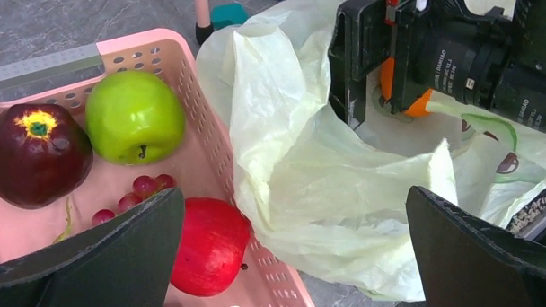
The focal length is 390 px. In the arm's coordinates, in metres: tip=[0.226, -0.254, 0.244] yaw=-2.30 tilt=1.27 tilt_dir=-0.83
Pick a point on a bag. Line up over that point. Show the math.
Bag: at (317, 174)
Where the gripper would land: (234, 246)
Offset right in the picture ~ 0.040 m
Offset up in the picture ~ 0.037 m
Picture right, in the arm's axes = (cos(yaw), sin(yaw)) = (cos(-2.30), sin(-2.30)) = (-0.666, -0.746)
Picture up, in the arm's axes = (-sin(yaw), cos(yaw)) = (0.746, -0.666)
Move = offset right * picture right + offset up * picture up = 0.040 * (-0.666, -0.746) + 0.037 * (0.746, -0.666) = (0.001, -0.054) m
Goal = tip + move = (0.226, -0.254) + (0.001, -0.054) = (0.227, -0.308) m
Distance to move = sqrt(0.001**2 + (-0.054)**2) = 0.054 m
Lined up before the move (within 0.02 m)? 0.054 >= 0.02, so no
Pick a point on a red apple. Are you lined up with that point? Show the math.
Red apple: at (209, 246)
Where the gripper would land: (234, 246)
Offset right in the picture ~ -0.018 m
Offset up in the picture ~ 0.000 m
Picture right, in the arm's axes = (cos(yaw), sin(yaw)) = (cos(-2.30), sin(-2.30)) = (-0.666, -0.746)
Picture up, in the arm's axes = (-sin(yaw), cos(yaw)) = (0.746, -0.666)
Move = offset right * picture right + offset up * picture up = -0.018 * (-0.666, -0.746) + 0.000 * (0.746, -0.666) = (0.012, 0.013) m
Goal = tip + move = (0.226, -0.254) + (0.012, 0.013) = (0.238, -0.241) m
Distance to move = sqrt(0.012**2 + 0.013**2) = 0.018 m
Lined up (within 0.02 m)? 0.018 < 0.02, so yes
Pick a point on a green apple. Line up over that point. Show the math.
Green apple: at (135, 116)
Where the gripper would land: (234, 246)
Offset right in the picture ~ -0.082 m
Offset up in the picture ~ 0.093 m
Picture right, in the arm's axes = (cos(yaw), sin(yaw)) = (cos(-2.30), sin(-2.30)) = (-0.666, -0.746)
Picture up, in the arm's axes = (-sin(yaw), cos(yaw)) = (0.746, -0.666)
Move = offset right * picture right + offset up * picture up = -0.082 * (-0.666, -0.746) + 0.093 * (0.746, -0.666) = (0.124, -0.001) m
Goal = tip + move = (0.226, -0.254) + (0.124, -0.001) = (0.350, -0.255) m
Distance to move = sqrt(0.124**2 + (-0.001)**2) = 0.124 m
Lined up before the move (within 0.02 m)? 0.124 >= 0.02, so no
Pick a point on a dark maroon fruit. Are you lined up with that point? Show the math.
Dark maroon fruit: at (34, 154)
Where the gripper would land: (234, 246)
Offset right in the picture ~ -0.141 m
Offset up in the picture ~ 0.055 m
Picture right, in the arm's axes = (cos(yaw), sin(yaw)) = (cos(-2.30), sin(-2.30)) = (-0.666, -0.746)
Picture up, in the arm's axes = (-sin(yaw), cos(yaw)) = (0.746, -0.666)
Move = offset right * picture right + offset up * picture up = -0.141 * (-0.666, -0.746) + 0.055 * (0.746, -0.666) = (0.135, 0.069) m
Goal = tip + move = (0.226, -0.254) + (0.135, 0.069) = (0.361, -0.185) m
Distance to move = sqrt(0.135**2 + 0.069**2) = 0.152 m
Lined up (within 0.02 m)? 0.152 >= 0.02, so no
